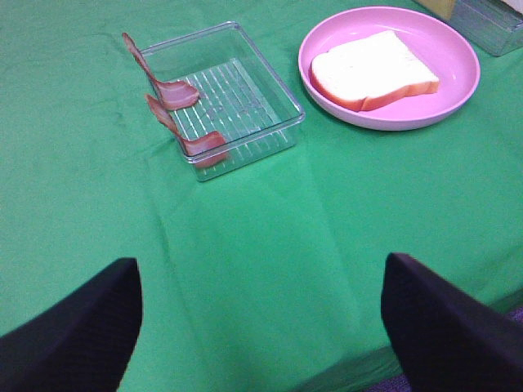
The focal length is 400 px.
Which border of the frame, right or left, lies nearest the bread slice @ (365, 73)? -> right
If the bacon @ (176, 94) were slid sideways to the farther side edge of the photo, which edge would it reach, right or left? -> right
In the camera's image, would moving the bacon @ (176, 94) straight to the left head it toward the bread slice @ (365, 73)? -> no
